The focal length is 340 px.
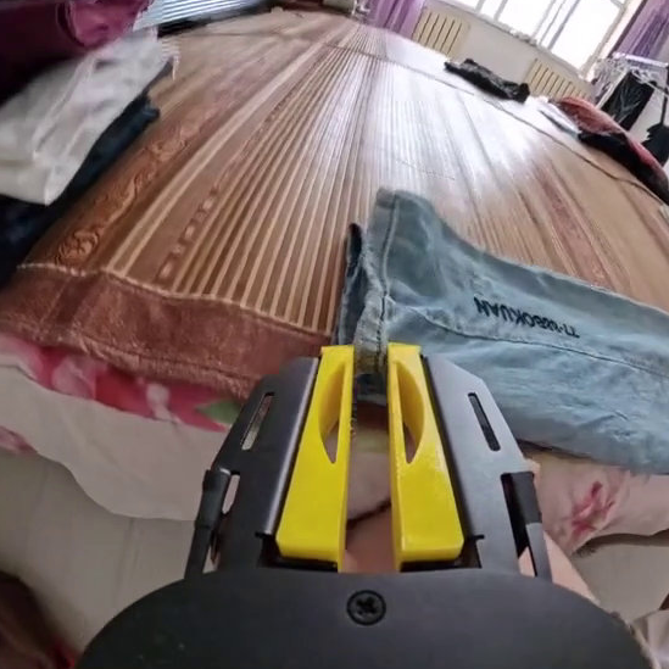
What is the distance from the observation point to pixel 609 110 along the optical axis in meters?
2.531

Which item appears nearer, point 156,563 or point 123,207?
point 123,207

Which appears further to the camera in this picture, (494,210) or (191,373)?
(494,210)

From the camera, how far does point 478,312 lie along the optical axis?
378mm

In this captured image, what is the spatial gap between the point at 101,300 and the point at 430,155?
0.633 meters

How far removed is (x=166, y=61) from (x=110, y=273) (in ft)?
1.107

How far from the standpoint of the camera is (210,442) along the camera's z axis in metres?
0.271

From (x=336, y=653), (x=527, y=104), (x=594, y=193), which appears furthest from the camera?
(x=527, y=104)

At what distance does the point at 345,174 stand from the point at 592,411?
0.474 metres

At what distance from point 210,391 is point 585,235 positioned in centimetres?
83.1

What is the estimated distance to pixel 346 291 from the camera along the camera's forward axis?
0.335 m

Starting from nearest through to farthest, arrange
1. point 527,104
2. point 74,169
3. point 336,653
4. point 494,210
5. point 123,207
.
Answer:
point 336,653 → point 74,169 → point 123,207 → point 494,210 → point 527,104

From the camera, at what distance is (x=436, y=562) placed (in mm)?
60

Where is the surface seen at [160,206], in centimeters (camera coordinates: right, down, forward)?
(-20.3, -14.8, 36.3)

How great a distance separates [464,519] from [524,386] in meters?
0.316

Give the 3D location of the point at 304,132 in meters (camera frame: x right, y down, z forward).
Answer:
(-0.058, -0.350, 0.548)

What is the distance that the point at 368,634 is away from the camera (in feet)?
0.137

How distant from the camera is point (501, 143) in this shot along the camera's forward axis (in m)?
0.850

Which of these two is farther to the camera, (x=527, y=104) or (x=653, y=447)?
(x=527, y=104)

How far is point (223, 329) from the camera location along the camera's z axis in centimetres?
28.8

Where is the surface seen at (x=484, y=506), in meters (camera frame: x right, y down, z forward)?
(0.032, 0.037, 0.065)

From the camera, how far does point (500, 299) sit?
405mm

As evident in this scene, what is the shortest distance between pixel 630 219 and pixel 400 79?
0.928 m
